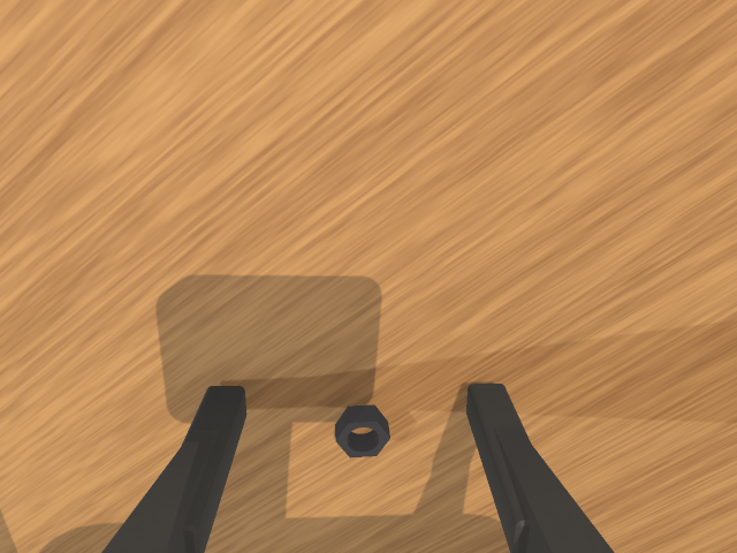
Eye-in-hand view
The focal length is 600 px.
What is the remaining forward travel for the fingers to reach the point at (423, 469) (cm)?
0.8
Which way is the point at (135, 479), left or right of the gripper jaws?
left
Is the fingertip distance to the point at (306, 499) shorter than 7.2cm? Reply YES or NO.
YES
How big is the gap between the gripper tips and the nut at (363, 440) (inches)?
0.5
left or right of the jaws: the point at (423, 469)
right
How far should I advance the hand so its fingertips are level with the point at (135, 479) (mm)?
5
